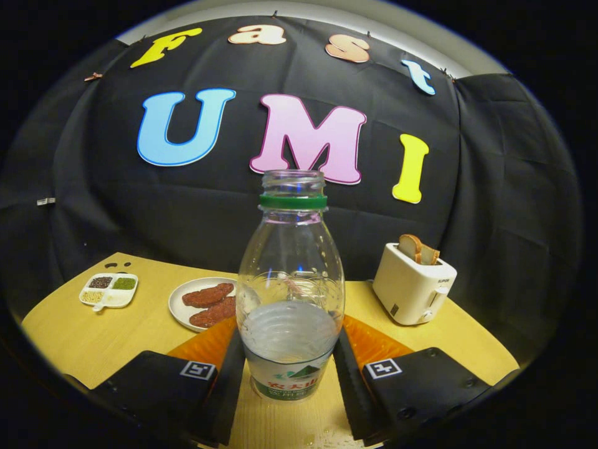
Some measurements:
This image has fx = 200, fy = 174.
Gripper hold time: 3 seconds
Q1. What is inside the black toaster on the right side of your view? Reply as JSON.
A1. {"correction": "The toaster is white, not black.", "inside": "slices of bread"}

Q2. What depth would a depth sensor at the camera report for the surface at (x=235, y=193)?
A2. 0.549 metres

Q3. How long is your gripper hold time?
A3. The gripper hold time is 3 seconds.

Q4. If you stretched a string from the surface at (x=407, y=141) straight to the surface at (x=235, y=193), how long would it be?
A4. 0.666 metres

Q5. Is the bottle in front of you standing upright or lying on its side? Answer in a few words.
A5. Standing upright

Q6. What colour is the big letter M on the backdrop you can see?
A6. The big letter M is pink.

